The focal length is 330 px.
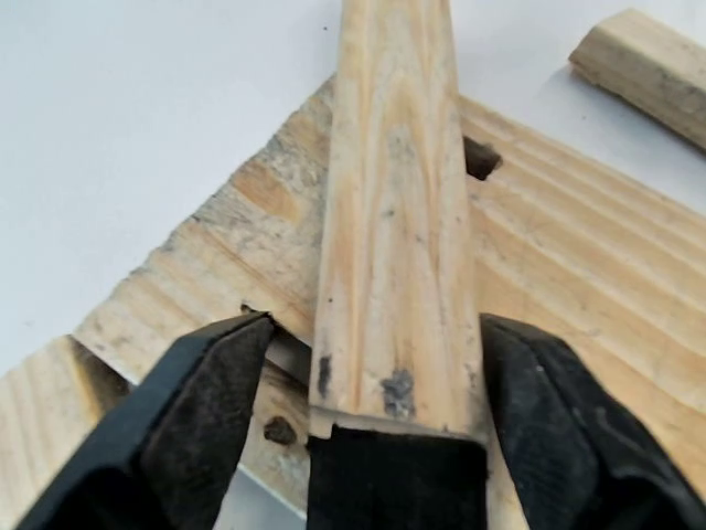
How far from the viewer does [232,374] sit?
0.07 m

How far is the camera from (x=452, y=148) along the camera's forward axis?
0.10 m

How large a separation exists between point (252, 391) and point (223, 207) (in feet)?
0.20

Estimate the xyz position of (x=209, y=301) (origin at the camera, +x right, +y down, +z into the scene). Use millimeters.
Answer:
(-46, 4, 99)

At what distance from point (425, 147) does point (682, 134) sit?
0.442ft

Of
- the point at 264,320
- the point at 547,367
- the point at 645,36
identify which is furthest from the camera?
the point at 645,36

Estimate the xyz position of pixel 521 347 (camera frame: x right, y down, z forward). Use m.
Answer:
(0.033, 0.012, 0.069)

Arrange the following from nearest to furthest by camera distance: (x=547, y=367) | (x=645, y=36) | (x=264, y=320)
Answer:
(x=547, y=367)
(x=264, y=320)
(x=645, y=36)

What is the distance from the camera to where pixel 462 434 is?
7.5 centimetres

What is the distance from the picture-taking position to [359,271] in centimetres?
8.5

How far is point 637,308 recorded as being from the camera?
0.333ft

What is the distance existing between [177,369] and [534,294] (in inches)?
3.83

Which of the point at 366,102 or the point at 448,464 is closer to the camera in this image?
the point at 448,464

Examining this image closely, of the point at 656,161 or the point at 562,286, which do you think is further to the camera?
the point at 656,161

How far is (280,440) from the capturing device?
8.9 centimetres

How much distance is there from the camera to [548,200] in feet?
0.38

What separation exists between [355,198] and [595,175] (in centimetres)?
8.9

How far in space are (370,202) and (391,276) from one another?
2.2cm

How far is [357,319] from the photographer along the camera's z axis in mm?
81

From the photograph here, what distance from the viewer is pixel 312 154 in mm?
118

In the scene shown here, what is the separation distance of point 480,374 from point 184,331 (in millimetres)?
81

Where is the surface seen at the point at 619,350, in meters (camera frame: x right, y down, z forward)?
(0.075, 0.017, 0.097)

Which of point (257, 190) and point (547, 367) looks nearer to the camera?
point (547, 367)
